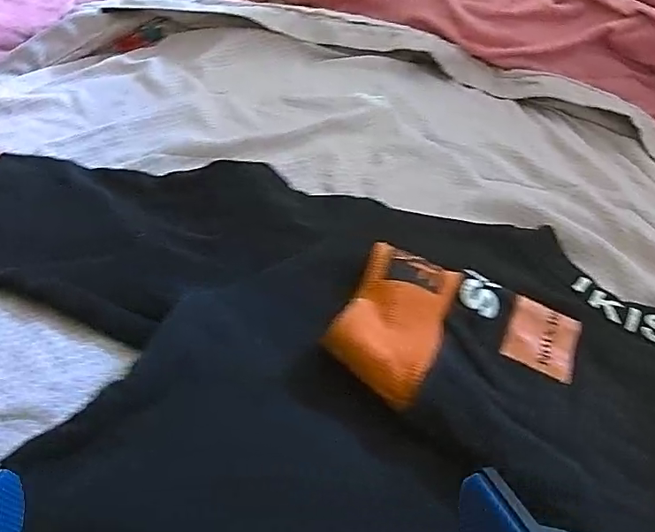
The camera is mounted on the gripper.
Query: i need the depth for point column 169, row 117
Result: 419 millimeters.
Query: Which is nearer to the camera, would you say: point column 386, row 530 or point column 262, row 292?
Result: Point column 386, row 530.
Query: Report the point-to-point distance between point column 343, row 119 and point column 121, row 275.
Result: 235 millimeters.
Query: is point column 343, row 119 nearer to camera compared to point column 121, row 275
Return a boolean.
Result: False
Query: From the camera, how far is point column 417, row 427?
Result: 228 millimeters.
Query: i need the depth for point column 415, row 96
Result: 489 millimeters.
